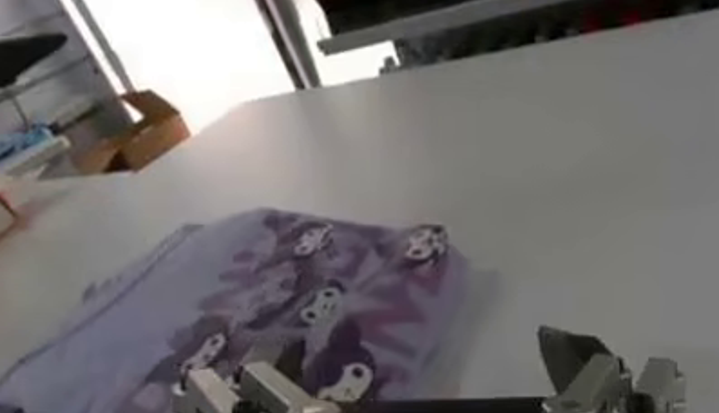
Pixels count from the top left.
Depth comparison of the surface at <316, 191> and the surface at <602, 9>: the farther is the surface at <602, 9>.
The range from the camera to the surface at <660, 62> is 0.451 meters.
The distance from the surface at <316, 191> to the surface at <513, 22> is 1.007 meters.
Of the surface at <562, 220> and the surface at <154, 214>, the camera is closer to the surface at <562, 220>.
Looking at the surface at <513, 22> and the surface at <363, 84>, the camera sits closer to the surface at <363, 84>.
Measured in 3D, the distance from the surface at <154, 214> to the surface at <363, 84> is 0.283 meters.
